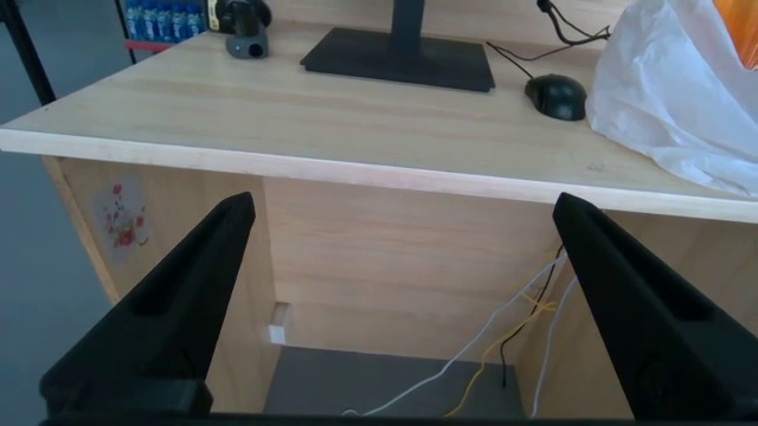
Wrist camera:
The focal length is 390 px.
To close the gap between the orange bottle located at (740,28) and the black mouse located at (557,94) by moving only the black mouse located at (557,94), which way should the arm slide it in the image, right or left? right
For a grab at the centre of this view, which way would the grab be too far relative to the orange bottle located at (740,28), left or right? left
